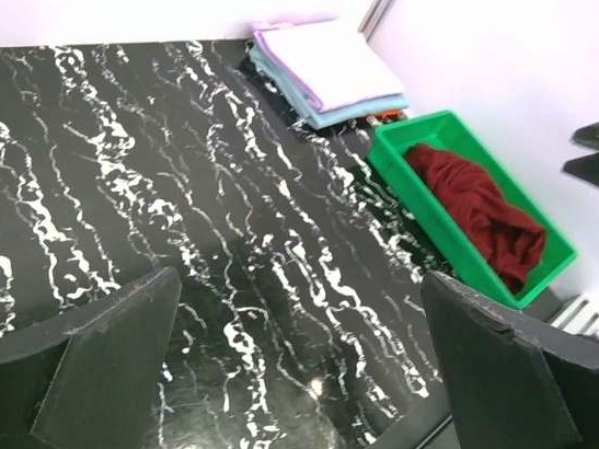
[request] Measured from the camera, is the spot at pixel (107,55) farther than the spot at pixel (340,418)? Reply YES or NO.
[reply] YES
[request] What distance separates the spot at pixel (83,313) from the camera? In centimeters, please. Round it.
[reply] About 10 cm
[request] Depth of the spot at pixel (122,261) from the viewer? In centimeters, please. Round it.
[reply] About 50 cm
[request] Does the spot at pixel (421,71) appear closer to the camera than the spot at pixel (230,128) in this picture? Reply YES or NO.
[reply] NO
[request] From the camera, how far is the spot at pixel (99,288)? In centimeters, please. Round it.
[reply] About 47 cm
[request] How far does the spot at pixel (421,71) sit from the spot at pixel (83,313)? In centimeters, please. Round it.
[reply] About 95 cm
[request] How far is the spot at pixel (340,418) located from the spot at pixel (99,288)? In centimeters, please. Round it.
[reply] About 31 cm
[request] Could you tell me how far apart the spot at pixel (107,55) and the spot at pixel (122,261) really are? In centimeters, please. Round it.
[reply] About 37 cm
